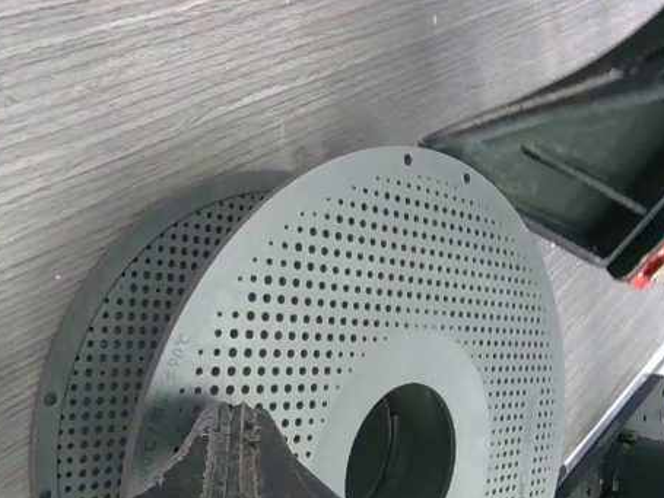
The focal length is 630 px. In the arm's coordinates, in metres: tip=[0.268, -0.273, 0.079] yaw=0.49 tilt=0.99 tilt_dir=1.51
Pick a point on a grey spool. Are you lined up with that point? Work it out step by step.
Grey spool: at (371, 295)
Where the gripper would land if it went straight down: (108, 384)
Offset right in the picture: about 0.050 m
Offset up in the picture: about 0.029 m
Picture right, in the arm's axes = (cos(yaw), sin(yaw)) = (cos(0.49), sin(0.49)) = (0.882, 0.471)
Picture up, in the arm's axes = (-sin(yaw), cos(yaw)) = (-0.471, 0.882)
Move = offset right * picture right + offset up * picture up = 0.050 * (0.882, 0.471) + 0.029 * (-0.471, 0.882) = (0.030, 0.049) m
Goal = tip + move = (0.268, -0.273) + (0.030, 0.049) = (0.298, -0.224) m
Distance to move = sqrt(0.030^2 + 0.049^2) = 0.057 m
Lined up (within 0.02 m)? 0.057 >= 0.02, so no
